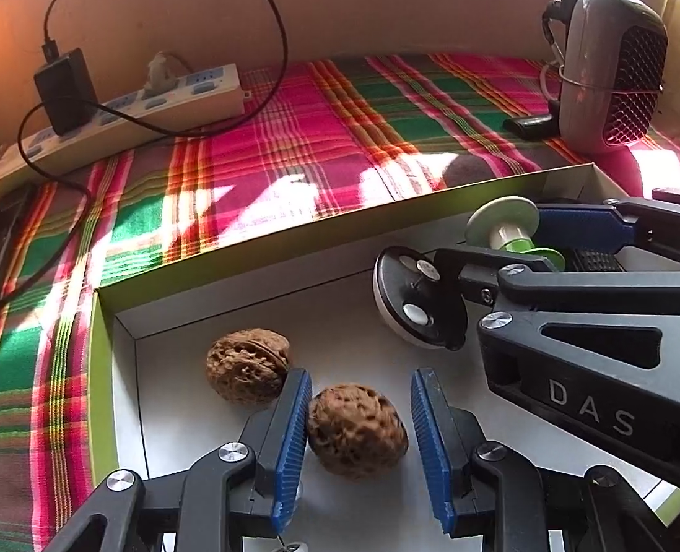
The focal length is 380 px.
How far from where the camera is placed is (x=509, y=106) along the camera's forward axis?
0.29 m

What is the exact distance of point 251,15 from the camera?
317 mm

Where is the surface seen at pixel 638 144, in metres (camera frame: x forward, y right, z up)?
(0.266, 0.283, 0.128)

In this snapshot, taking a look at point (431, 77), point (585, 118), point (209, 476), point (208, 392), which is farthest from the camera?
point (431, 77)

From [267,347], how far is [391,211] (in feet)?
0.23

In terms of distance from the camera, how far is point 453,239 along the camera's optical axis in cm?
16.5

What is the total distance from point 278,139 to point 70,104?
192mm

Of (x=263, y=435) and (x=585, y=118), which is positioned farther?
(x=585, y=118)

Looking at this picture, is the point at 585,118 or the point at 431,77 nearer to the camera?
the point at 585,118

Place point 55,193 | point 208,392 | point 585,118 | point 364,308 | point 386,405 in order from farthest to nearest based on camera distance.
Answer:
point 55,193, point 585,118, point 364,308, point 208,392, point 386,405

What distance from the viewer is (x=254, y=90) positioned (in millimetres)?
315

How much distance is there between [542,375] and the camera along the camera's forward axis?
0.205 ft

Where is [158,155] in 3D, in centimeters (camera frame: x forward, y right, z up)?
(24.7, -13.3, 8.8)

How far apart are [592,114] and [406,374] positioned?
8.75 inches

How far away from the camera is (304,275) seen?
0.498 feet

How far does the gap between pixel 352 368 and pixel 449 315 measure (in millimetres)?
40

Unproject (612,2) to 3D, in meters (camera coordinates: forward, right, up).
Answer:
(0.150, 0.172, 0.180)

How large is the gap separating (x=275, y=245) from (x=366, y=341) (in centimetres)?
4.9

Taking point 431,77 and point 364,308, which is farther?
point 431,77

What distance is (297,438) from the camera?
91 millimetres

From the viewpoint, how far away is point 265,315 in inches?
5.94

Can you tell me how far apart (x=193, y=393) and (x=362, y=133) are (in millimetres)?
200

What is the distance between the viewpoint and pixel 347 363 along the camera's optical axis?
13.7 cm
